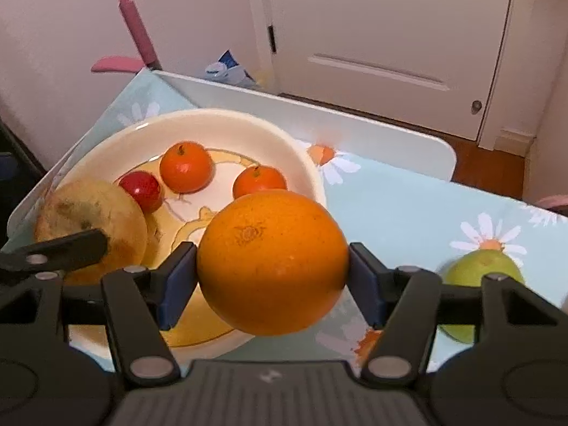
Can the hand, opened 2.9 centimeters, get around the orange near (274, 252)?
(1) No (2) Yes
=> 1
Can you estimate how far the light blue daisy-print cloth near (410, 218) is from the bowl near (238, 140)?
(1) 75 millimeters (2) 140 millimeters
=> 2
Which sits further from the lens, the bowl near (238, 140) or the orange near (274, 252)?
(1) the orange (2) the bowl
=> 2
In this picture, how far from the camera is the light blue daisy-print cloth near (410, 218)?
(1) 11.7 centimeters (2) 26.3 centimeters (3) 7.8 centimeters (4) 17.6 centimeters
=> 2
